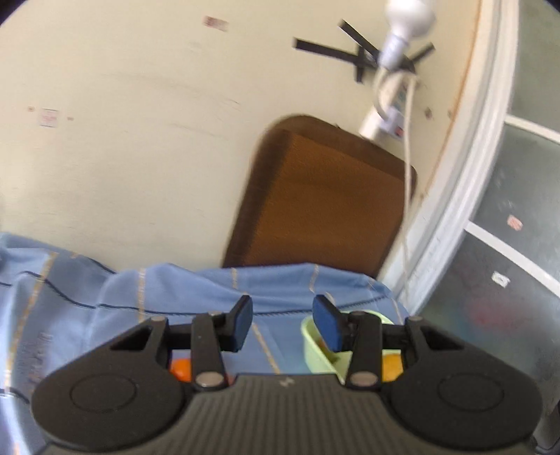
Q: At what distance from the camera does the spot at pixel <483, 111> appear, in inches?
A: About 17.3 inches
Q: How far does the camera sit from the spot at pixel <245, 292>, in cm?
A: About 38.0 centimetres
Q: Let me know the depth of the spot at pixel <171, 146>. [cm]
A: About 30.8 centimetres
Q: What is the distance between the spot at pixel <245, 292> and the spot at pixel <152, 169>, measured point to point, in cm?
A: About 22.2 centimetres
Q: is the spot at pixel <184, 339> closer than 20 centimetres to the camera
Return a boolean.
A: True
